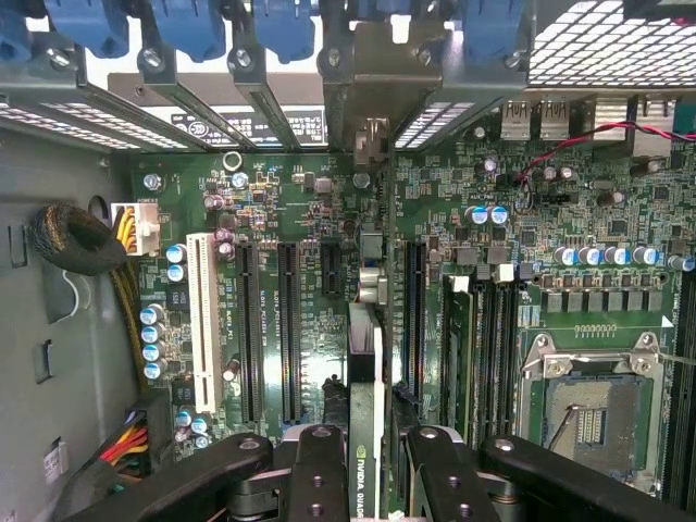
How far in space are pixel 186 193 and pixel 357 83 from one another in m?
0.131

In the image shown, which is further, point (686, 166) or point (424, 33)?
point (686, 166)

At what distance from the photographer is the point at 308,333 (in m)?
0.215

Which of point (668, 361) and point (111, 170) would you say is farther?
point (668, 361)

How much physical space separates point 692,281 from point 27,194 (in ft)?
0.965

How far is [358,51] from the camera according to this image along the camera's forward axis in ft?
0.316

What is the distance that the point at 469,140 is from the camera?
205 millimetres

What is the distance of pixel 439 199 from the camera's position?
20.9 cm

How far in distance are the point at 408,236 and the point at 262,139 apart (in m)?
0.082

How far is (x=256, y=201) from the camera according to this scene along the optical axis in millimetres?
206

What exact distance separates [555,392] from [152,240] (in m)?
0.214

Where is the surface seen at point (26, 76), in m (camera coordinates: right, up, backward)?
(-0.072, 0.042, -0.095)

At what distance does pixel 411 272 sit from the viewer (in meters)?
0.210

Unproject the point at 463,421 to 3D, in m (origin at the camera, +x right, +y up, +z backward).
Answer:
(0.060, -0.081, -0.221)

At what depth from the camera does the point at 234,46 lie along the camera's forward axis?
0.093 metres

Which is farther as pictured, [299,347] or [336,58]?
[299,347]

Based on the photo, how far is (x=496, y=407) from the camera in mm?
222

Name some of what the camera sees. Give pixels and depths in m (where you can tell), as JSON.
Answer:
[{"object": "motherboard", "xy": [315, 207], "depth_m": 0.208}, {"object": "gpu", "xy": [369, 435]}]
